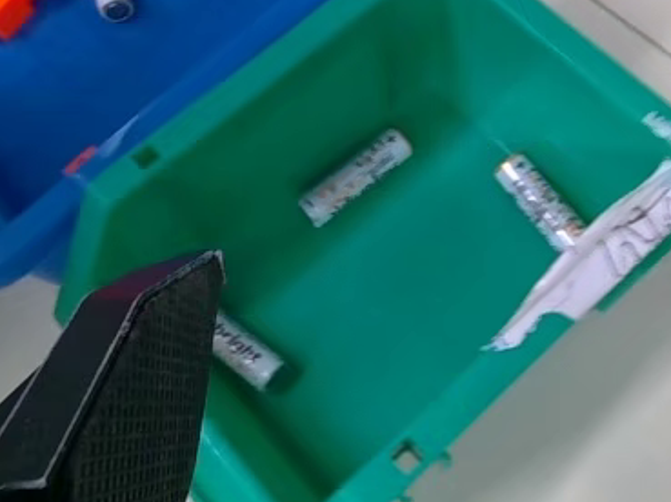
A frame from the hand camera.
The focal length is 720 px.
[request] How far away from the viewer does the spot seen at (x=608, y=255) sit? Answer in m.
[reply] The spot seen at (x=608, y=255) sits 0.185 meters from the camera.
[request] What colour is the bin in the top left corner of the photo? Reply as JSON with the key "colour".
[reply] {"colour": "blue"}
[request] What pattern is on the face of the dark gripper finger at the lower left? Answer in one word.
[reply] Grid
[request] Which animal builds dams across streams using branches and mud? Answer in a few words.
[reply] The beaver
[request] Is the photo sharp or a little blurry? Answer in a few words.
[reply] A little blurry
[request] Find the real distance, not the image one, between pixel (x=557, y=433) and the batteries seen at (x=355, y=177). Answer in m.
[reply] Measured point to point, pixel (x=557, y=433) and the batteries seen at (x=355, y=177) are 0.111 meters apart.
